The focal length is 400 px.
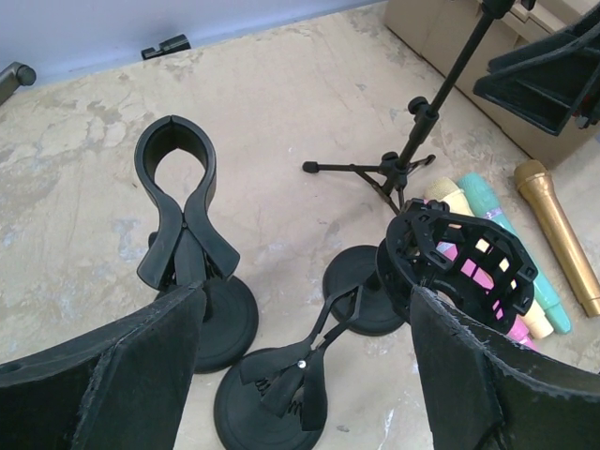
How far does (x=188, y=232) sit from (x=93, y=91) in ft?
1.452

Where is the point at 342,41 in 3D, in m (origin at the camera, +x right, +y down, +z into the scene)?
(0.076, -0.322, 0.704)

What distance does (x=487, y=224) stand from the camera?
27.4 centimetres

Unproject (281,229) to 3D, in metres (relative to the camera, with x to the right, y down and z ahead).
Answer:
(-0.021, 0.005, 0.498)

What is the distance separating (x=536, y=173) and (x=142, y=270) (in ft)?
1.800

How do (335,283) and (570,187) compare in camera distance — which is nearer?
(335,283)

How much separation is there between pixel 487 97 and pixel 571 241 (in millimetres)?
303

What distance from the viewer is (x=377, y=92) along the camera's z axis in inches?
25.64

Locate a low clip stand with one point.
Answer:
(287, 385)

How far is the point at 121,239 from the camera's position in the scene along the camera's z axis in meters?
0.462

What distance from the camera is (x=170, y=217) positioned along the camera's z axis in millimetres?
221

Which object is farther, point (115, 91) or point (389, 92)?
point (389, 92)

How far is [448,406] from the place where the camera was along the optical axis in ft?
0.328

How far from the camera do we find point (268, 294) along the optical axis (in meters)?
0.454

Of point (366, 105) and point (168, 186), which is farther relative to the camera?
point (366, 105)

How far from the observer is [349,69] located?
0.670 metres

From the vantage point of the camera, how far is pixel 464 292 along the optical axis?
0.271 metres

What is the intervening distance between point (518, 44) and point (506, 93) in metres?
0.299
